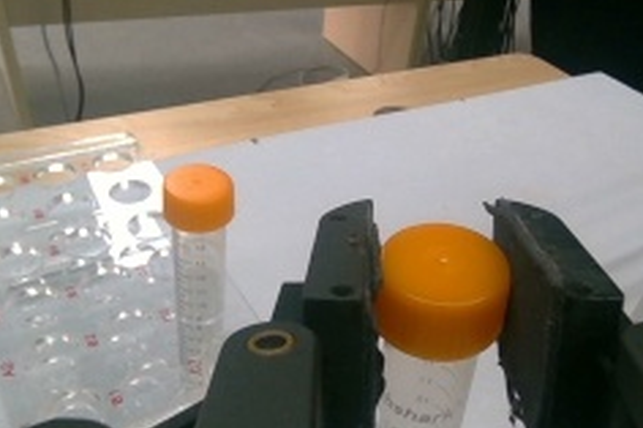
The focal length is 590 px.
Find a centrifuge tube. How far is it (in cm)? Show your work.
Pixel: (197, 184)
Edge pixels: (198, 164), (198, 388)
Apparent size = 388 - 164 = 224 px
Physical size ≈ 6.8 cm
Distance from the camera = focal length × physical size / apparent size = 590 × 6.8 / 224 = 17.9 cm
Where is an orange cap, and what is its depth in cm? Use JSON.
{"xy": [442, 295], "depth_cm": 8.9}
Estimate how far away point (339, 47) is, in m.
2.323
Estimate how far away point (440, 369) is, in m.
0.095
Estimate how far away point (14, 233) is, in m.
0.222
